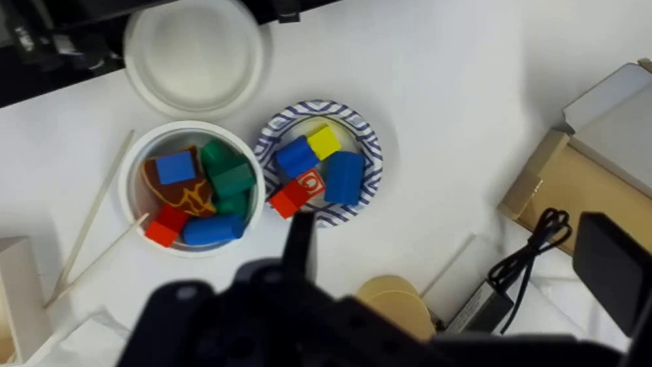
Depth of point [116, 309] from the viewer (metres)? 0.626 metres.
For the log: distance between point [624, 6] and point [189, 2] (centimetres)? 51.5 centimetres.
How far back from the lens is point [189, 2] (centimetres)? 54.6 centimetres.
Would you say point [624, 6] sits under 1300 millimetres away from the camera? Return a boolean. True
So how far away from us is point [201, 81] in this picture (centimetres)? 57.0 centimetres.
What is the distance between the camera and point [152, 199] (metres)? 0.556 metres.
